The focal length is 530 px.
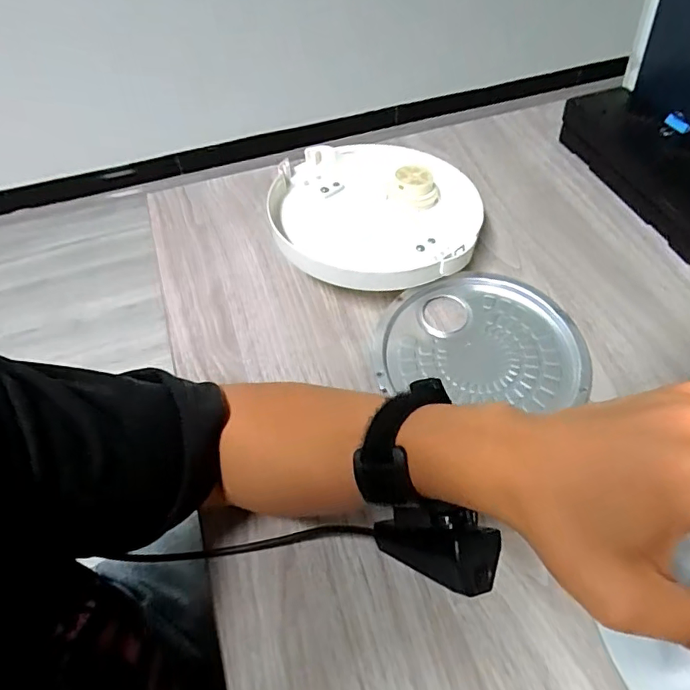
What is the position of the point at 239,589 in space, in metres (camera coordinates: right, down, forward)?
(-0.070, 0.165, 0.367)

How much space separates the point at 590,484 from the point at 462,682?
0.686 feet

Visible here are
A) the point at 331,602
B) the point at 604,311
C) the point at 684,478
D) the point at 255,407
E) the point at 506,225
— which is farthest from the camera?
the point at 506,225

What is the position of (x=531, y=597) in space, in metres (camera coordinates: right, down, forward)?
(0.123, 0.167, 0.344)

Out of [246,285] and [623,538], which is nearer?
[623,538]

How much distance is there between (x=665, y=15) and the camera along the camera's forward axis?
0.530 meters

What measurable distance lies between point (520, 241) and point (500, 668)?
0.380 meters

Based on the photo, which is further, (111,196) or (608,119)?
(111,196)

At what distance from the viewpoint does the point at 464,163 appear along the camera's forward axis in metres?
0.596

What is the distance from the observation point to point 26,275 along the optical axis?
167.5 cm

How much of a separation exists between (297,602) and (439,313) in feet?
0.876

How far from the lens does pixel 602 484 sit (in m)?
0.183

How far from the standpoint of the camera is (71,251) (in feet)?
5.510

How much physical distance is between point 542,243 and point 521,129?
214mm

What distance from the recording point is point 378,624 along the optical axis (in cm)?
34.5

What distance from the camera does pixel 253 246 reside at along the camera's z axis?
0.548 meters

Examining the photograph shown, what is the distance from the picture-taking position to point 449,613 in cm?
34.3

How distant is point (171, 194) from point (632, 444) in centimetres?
57.4

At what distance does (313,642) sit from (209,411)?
164 mm

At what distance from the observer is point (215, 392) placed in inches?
13.33

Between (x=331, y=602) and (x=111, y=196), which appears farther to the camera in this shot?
(x=111, y=196)

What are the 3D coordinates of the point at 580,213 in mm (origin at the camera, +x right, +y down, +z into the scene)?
(260, -145, 562)

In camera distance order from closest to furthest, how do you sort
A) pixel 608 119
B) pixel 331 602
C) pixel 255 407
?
pixel 255 407
pixel 331 602
pixel 608 119
